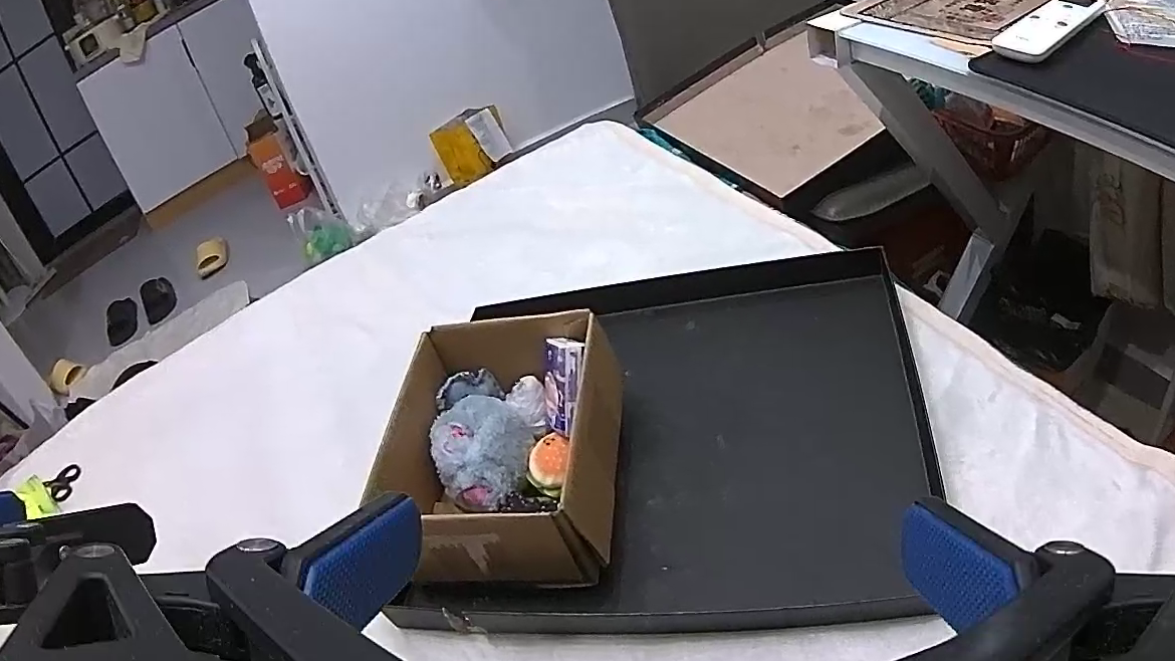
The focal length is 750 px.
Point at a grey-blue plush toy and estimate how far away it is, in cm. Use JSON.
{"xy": [479, 439], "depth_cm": 54.9}
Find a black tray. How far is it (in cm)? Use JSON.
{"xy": [775, 462], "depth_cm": 56.4}
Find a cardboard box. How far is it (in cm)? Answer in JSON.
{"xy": [563, 547], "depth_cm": 46.9}
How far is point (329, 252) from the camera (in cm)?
176.3
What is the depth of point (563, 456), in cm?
56.2
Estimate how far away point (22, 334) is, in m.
2.283
